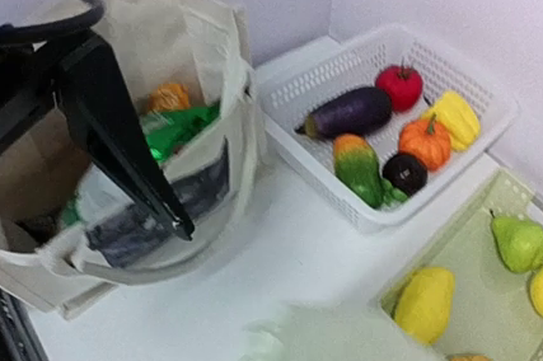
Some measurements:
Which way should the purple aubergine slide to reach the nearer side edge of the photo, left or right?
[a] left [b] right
b
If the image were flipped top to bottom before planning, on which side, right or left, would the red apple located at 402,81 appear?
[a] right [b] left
a
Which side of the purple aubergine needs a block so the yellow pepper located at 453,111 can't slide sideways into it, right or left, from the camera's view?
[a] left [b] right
b
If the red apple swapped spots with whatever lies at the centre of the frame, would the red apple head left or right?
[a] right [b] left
b
